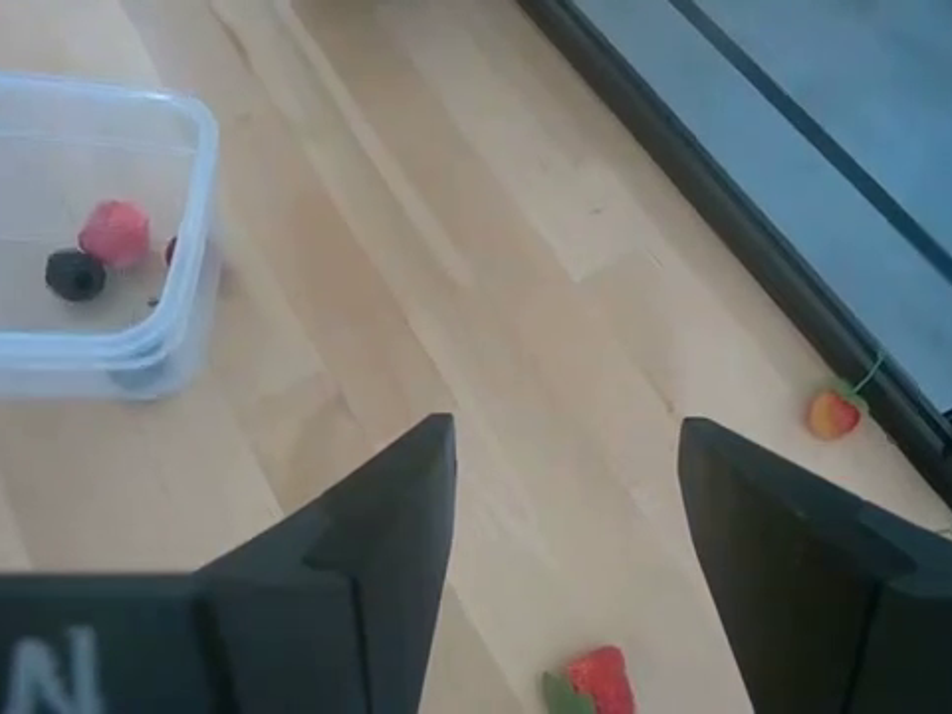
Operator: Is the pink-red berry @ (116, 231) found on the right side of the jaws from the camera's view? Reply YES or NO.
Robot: NO
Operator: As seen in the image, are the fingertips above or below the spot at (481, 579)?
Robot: The fingertips appear above the spot at (481, 579) in the image.
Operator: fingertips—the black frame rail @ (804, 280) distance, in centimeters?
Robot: 30.2 cm, roughly.
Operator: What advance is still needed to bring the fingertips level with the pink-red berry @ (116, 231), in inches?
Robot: 8.2 in from the fingertips.
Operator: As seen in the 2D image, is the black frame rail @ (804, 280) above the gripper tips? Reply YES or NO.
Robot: YES.
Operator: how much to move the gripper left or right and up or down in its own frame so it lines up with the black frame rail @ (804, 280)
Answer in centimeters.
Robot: You'd move 15.6 cm to the right and 3.0 cm down.
